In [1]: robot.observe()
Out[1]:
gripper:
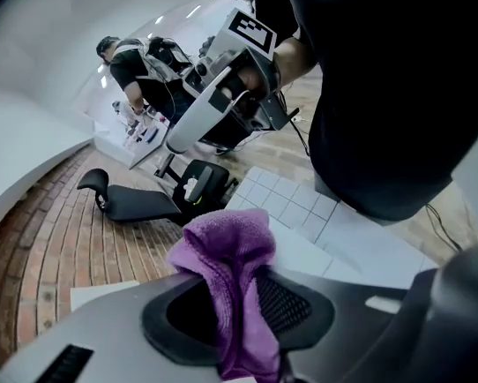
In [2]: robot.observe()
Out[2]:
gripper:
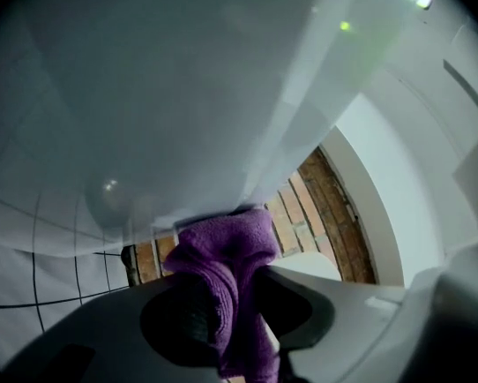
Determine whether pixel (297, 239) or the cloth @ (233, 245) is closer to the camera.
the cloth @ (233, 245)

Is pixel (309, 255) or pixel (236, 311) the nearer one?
pixel (236, 311)

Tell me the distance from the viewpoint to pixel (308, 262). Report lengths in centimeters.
18.9 centimetres

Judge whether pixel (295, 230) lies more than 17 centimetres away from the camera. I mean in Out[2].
yes

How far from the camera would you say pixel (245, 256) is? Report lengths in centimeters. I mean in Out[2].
8.3 centimetres

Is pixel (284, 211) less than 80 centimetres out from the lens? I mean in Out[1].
yes

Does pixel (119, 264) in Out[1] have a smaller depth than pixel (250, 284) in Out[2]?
no

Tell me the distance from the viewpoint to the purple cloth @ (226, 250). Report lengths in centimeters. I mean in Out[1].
9.1 centimetres

